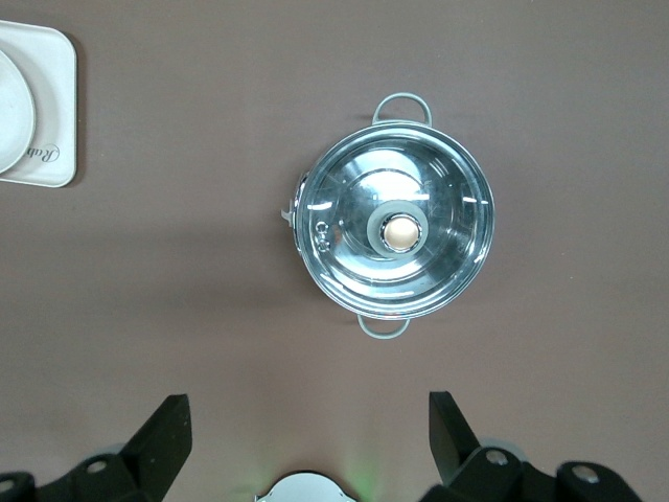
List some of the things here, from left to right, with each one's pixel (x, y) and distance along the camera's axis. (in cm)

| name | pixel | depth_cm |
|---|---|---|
| silver pot with glass lid | [392, 223] | 44.5 |
| white rounded object | [400, 233] | 44.1 |

